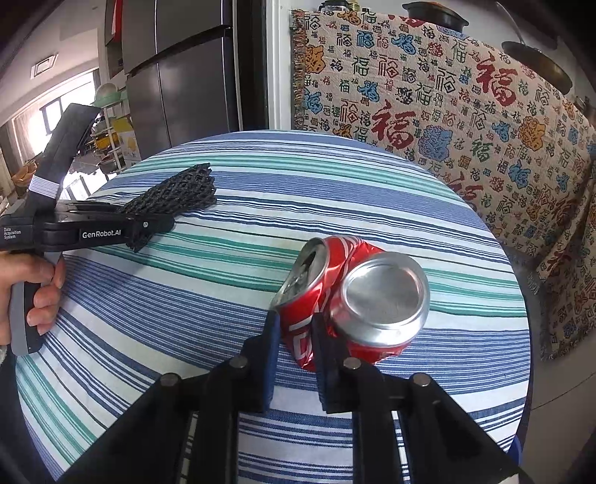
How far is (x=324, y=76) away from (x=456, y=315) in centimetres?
62.3

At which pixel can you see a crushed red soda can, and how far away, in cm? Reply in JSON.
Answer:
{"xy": [350, 294], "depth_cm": 12.0}

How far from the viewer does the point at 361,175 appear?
1.009ft

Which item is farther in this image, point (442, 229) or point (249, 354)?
point (442, 229)

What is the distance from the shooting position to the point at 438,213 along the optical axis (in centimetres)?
25.1

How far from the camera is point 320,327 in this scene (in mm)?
104

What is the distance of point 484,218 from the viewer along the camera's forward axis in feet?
1.618

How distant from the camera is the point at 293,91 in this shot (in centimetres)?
53.3

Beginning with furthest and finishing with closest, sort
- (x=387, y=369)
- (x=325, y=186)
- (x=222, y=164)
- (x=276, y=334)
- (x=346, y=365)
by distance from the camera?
(x=222, y=164), (x=325, y=186), (x=387, y=369), (x=276, y=334), (x=346, y=365)

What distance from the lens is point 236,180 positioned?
11.29 inches

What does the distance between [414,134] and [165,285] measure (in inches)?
24.27

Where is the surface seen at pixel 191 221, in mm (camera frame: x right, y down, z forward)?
(-110, -38, 226)

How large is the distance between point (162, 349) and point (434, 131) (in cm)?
66.1

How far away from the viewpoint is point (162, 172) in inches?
12.49

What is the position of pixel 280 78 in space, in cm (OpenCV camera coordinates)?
(-3.8, -49.3, 49.0)

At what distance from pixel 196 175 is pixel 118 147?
70.48 inches

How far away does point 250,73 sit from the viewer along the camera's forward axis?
489mm

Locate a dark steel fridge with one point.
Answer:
(179, 75)

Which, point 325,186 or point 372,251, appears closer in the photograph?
point 372,251
